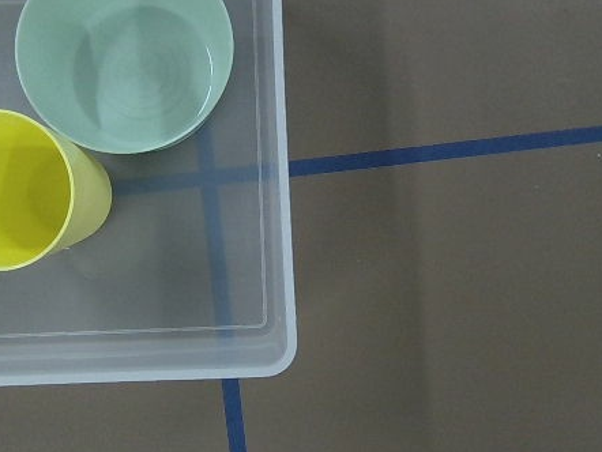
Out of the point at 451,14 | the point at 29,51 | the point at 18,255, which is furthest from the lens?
the point at 451,14

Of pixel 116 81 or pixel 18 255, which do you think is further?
pixel 116 81

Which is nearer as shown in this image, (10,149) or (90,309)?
(10,149)

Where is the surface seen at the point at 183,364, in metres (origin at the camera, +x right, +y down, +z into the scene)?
(-0.054, 0.063, 0.286)

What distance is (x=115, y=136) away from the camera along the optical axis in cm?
38.9

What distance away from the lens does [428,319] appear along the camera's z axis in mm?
385

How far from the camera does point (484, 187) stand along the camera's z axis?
39.4 centimetres

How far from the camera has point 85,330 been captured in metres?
0.38

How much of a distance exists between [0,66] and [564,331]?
0.38 meters

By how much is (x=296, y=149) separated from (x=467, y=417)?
0.634 ft

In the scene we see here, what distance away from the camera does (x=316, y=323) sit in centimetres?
38.3

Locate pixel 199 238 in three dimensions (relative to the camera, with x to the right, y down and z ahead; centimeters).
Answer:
(-6.2, 0.8, 38.6)

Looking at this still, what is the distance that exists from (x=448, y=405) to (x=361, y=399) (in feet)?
0.17

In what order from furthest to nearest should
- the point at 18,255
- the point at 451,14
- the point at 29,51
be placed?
the point at 451,14 > the point at 29,51 > the point at 18,255

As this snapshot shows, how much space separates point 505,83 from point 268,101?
0.15 meters

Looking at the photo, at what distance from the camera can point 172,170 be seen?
0.39 metres

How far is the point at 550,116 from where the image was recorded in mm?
399

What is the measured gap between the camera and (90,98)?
390 mm

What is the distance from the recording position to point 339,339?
1.255 feet

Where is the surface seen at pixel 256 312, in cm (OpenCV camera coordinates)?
(-2.7, 5.2, 38.2)

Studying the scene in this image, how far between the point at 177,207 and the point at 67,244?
0.247 ft

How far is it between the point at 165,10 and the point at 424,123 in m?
0.17
